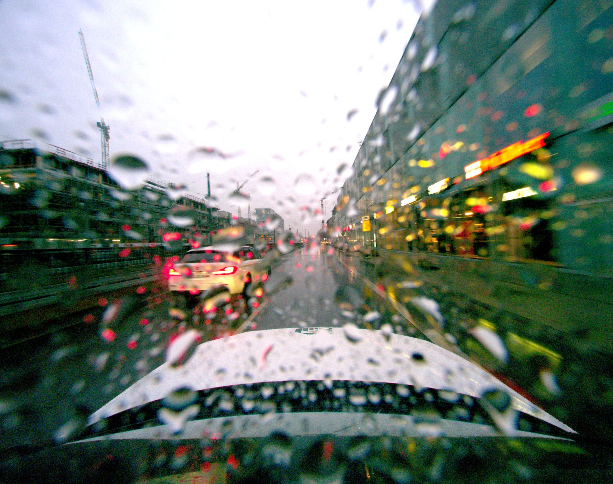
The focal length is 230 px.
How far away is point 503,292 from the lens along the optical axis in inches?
230

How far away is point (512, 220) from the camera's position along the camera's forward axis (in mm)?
9608

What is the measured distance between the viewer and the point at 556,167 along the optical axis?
7.87 m

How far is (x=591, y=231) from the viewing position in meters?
7.01

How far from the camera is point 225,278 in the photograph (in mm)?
5031

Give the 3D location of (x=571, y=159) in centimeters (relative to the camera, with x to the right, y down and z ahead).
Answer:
(848, -261, 747)

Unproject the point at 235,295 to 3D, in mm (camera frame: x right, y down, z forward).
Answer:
(-1654, 1192, 5012)

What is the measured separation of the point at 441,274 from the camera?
29.6 ft

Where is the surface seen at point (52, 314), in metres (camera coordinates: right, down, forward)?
(-4.73, 1.34, 4.20)

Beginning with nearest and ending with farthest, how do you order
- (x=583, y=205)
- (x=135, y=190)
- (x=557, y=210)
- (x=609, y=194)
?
(x=609, y=194) → (x=583, y=205) → (x=557, y=210) → (x=135, y=190)

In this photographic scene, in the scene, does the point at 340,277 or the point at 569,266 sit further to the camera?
the point at 340,277

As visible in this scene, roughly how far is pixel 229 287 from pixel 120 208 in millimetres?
68743

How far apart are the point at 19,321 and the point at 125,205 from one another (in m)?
68.5

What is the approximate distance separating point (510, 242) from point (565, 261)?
73.9 feet

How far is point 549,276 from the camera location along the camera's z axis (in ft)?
23.5

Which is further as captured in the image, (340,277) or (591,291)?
(340,277)

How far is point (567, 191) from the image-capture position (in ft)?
25.0

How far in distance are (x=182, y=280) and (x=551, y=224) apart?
1162 centimetres

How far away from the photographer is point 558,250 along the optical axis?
7.98 meters

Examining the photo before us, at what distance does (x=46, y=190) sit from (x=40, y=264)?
5698cm

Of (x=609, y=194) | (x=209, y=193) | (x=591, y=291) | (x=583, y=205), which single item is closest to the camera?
(x=591, y=291)

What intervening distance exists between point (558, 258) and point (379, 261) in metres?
8.99

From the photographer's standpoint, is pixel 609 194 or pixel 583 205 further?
pixel 583 205
